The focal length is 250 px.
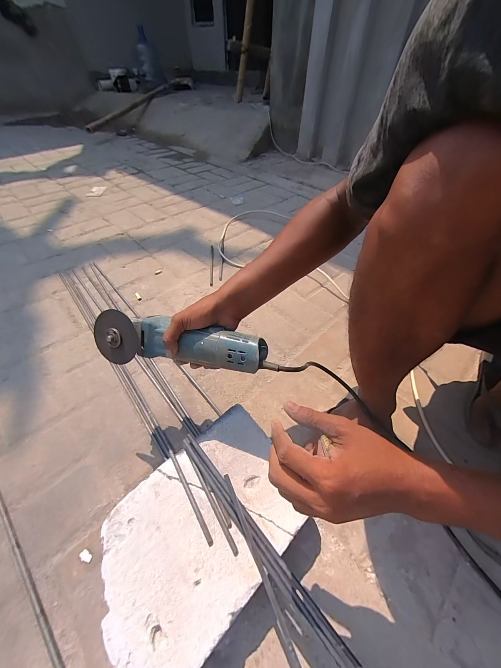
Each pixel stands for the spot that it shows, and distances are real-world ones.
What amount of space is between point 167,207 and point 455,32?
1278 millimetres

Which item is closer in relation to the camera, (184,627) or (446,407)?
(184,627)

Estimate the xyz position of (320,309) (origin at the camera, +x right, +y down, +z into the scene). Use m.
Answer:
(0.209, -0.074, 0.747)

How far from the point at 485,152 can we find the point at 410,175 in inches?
1.56

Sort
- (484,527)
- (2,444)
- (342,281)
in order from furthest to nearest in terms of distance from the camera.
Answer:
(342,281), (2,444), (484,527)

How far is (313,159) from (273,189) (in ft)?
2.516

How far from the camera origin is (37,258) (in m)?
0.931

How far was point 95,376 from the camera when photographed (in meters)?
0.583

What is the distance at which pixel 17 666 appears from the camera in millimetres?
304

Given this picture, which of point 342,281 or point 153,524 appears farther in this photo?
point 342,281

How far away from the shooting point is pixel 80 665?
0.996ft

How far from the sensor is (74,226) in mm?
1108

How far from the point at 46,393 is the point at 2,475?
6.31 inches

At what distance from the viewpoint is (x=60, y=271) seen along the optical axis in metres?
0.849

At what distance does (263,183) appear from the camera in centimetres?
146.4

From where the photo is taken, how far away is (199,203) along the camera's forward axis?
1255 millimetres

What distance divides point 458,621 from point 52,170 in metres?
2.603

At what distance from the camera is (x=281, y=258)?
0.374 metres

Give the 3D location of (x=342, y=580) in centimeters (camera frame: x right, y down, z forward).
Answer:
(13.2, 35.3, 35.8)

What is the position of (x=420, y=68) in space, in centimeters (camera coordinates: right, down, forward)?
(11.2, -17.5, 16.5)

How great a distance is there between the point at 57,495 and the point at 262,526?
1.142 ft

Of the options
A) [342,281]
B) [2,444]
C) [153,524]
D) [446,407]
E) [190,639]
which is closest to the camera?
[190,639]

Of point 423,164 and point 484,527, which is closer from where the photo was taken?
point 423,164
